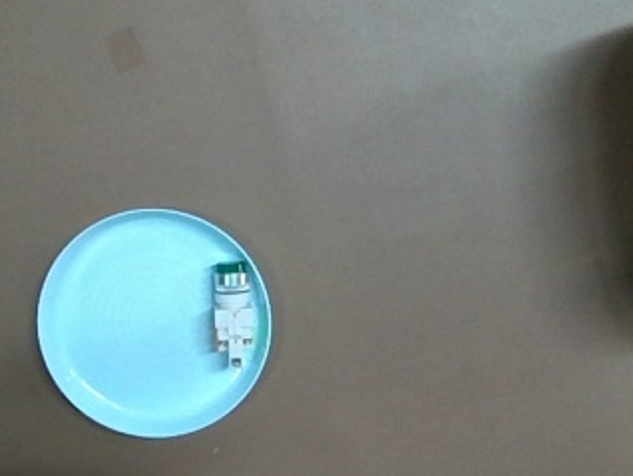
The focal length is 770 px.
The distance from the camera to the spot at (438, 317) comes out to 25.1 inches.
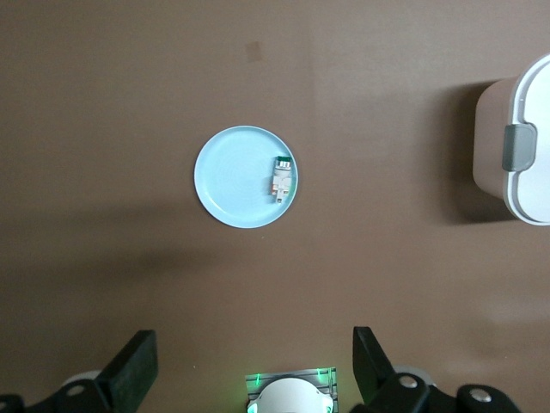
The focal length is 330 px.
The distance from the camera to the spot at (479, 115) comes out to 22.0 inches.
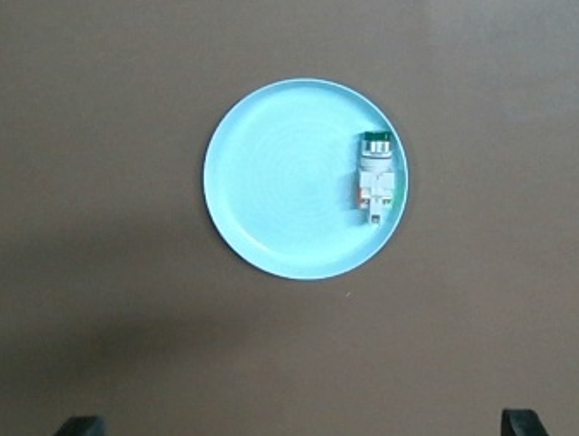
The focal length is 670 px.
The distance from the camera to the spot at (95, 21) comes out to 23.8 inches.
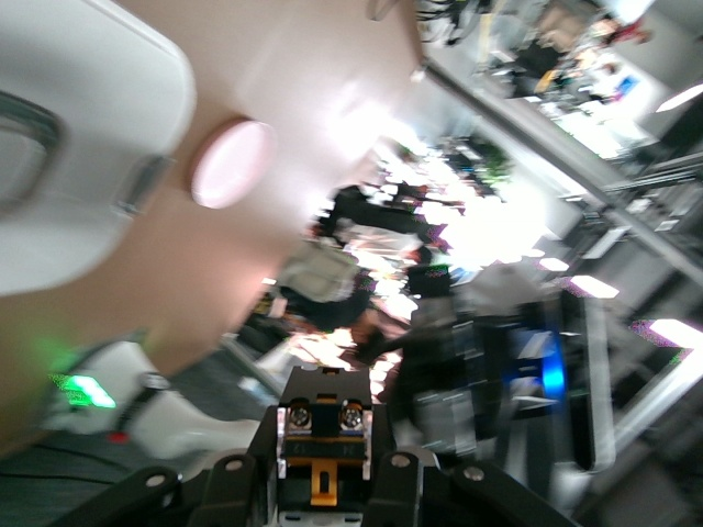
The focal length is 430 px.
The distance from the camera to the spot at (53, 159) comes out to 11.5 inches.
